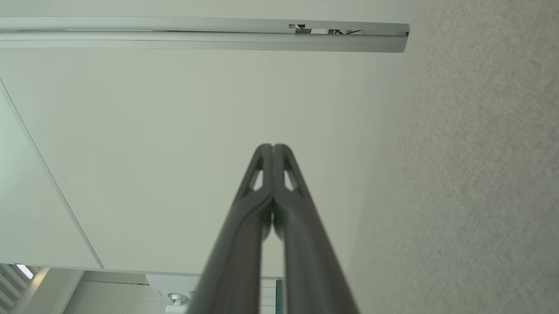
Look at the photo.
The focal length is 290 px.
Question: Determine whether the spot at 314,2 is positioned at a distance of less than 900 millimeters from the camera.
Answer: yes

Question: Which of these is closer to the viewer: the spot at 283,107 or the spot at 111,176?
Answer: the spot at 283,107

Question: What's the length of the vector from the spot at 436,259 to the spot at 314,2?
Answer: 537 millimeters

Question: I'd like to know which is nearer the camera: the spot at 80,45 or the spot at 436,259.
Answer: the spot at 436,259

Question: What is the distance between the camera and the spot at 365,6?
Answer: 598 millimeters

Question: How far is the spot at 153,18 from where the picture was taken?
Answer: 617 millimeters

